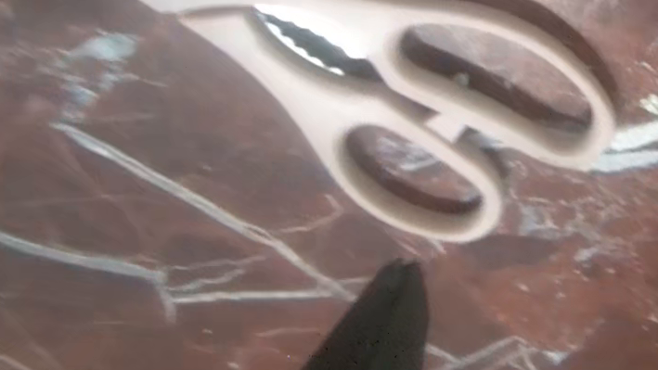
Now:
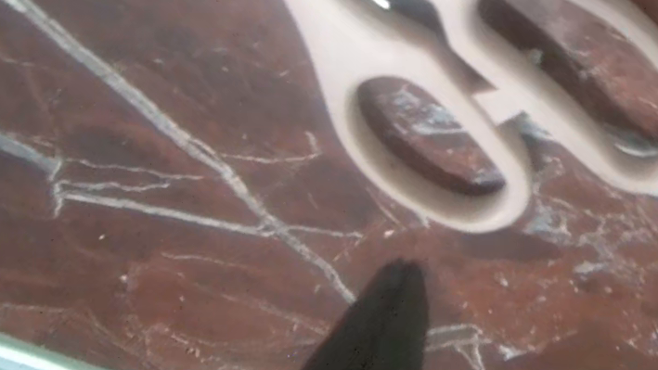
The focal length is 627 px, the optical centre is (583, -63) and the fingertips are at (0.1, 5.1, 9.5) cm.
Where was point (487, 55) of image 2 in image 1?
[421, 87]
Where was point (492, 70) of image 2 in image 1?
[429, 98]
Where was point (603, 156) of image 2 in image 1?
[541, 145]
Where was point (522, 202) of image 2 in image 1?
[499, 204]
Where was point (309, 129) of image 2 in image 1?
[326, 192]
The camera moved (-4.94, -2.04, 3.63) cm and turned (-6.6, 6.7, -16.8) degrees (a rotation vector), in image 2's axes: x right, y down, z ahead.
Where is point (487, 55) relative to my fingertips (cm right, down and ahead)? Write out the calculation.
Match in image 1: (421, 87)
Lens distortion: small
Without the rotation = (421, 87) rotated by (6.6, -6.7, 16.8) degrees = (317, -47)
Shift in x = 317 - 487 = -170 px
Pixels from centre = 317 - 583 = -266 px
Depth = (focal length * move right - pixels from centre * move ahead) / shift = (627 * (-4.94) - (-266) * 3.63) / (-170) = (-3097.38 - (-965.58)) / (-170) = -2131.8 / (-170) = 12.5 cm
Right of the camera ~ -1.9 cm
Down from the camera ~ 2.2 cm
Offset = (right, down, depth) - fingertips = (-1.9, 2.2, 12.5) - (0.1, 5.1, 9.5) = (-2.0, -2.9, 3.0) cm
Between the fingers? no
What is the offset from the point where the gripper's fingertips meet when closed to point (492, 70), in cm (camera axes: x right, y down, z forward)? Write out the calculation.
Match in image 1: (429, 98)
Lens distortion: small
Without the rotation = (429, 98) rotated by (6.6, -6.7, 16.8) degrees = (322, -34)
Shift in x = 322 - 492 = -170 px
Pixels from centre = 322 - 583 = -261 px
Depth = (focal length * move right - pixels from centre * move ahead) / shift = (627 * (-4.94) - (-261) * 3.63) / (-170) = (-3097.38 - (-947.43)) / (-170) = -2149.95 / (-170) = 12.6 cm
Right of the camera ~ -1.8 cm
Down from the camera ~ 2.5 cm
Offset = (right, down, depth) - fingertips = (-1.8, 2.5, 12.6) - (0.1, 5.1, 9.5) = (-1.9, -2.6, 3.1) cm
Between the fingers? no
